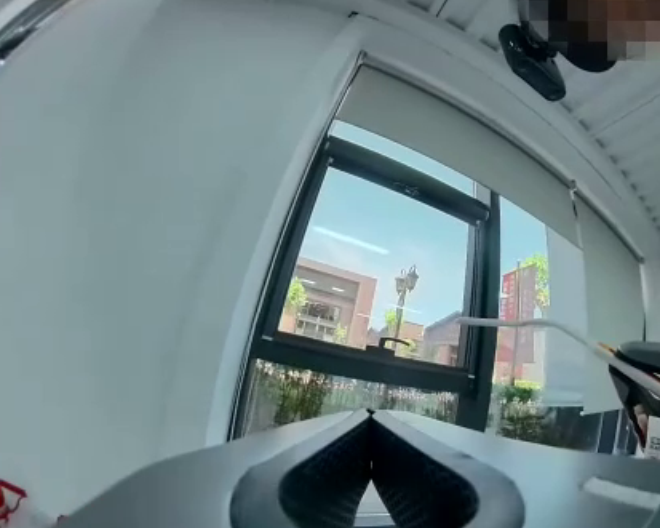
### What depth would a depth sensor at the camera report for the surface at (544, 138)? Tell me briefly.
Close to 44.5 in.

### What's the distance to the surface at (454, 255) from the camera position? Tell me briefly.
The surface at (454, 255) sits about 39.5 in away.

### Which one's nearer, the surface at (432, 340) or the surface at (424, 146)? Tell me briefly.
the surface at (432, 340)

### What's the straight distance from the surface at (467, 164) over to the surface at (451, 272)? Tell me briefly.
That's roughly 21.9 in.

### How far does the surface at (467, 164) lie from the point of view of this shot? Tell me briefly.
The depth is 40.7 in.

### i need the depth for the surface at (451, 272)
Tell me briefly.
Around 38.4 in.

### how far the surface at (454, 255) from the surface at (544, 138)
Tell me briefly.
Looks like 44.9 in.

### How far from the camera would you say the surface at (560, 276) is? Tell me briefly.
Looks like 40.2 in.

